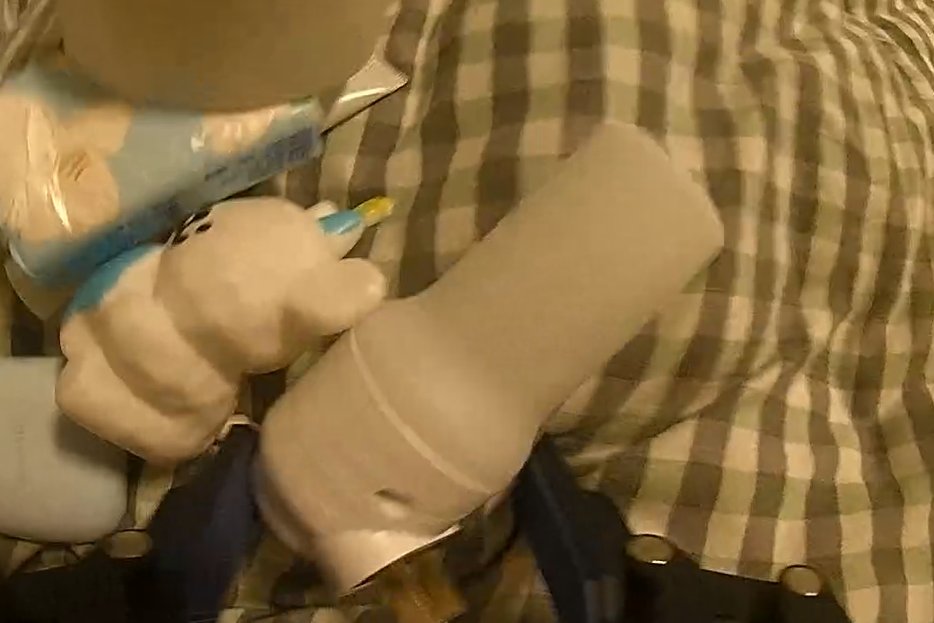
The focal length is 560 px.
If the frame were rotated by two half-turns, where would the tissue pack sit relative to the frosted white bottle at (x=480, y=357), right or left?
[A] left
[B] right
A
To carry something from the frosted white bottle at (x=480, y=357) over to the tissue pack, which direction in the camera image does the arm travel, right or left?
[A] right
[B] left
B
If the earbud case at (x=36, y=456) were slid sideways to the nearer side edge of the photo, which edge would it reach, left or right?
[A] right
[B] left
B
